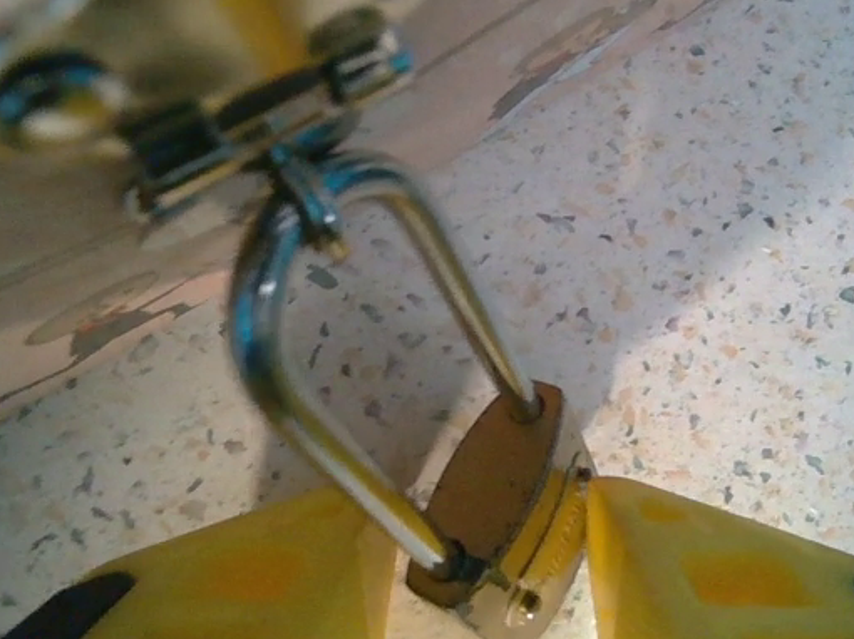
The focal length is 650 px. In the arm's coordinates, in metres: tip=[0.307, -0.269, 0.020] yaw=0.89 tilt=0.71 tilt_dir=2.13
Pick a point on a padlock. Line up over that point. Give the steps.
Padlock: pixel (506, 519)
Spot straight below the gripper: (489, 512)
Offset right in the image ≈ -0.001 m
Offset up in the image ≈ 0.001 m
Image right, in the arm's axes = (cos(yaw), sin(yaw)) = (cos(0.89), sin(0.89)) = (0.629, 0.777)
Image up, in the arm's axes = (-sin(yaw), cos(yaw)) = (-0.777, 0.629)
Move = offset right × image right + offset up × image up = -0.001 × (0.629, 0.777) + 0.001 × (-0.777, 0.629) = (-0.001, 0.000) m
New position = tip + move = (0.307, -0.269) + (-0.001, 0.000) = (0.306, -0.269) m
Length of the move = √((-0.001)² + 0.000²) = 0.001 m
Lined up before the move (within 0.02 m)? 0.001 < 0.02, so yes
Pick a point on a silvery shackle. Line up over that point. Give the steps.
Silvery shackle: pixel (262, 323)
Spot straight below the gripper: (489, 512)
Offset right in the image ≈ -0.028 m
Offset up in the image ≈ 0.021 m
Image right, in the arm's axes = (cos(yaw), sin(yaw)) = (cos(0.89), sin(0.89)) = (0.629, 0.777)
Image up, in the arm's axes = (-sin(yaw), cos(yaw)) = (-0.777, 0.629)
Move = offset right × image right + offset up × image up = -0.028 × (0.629, 0.777) + 0.021 × (-0.777, 0.629) = (-0.034, -0.009) m
New position = tip + move = (0.307, -0.269) + (-0.034, -0.009) = (0.273, -0.278) m
Length of the move = √((-0.034)² + (-0.009)²) = 0.035 m
Lined up before the move (within 0.02 m)? 0.035 ≥ 0.02, so no
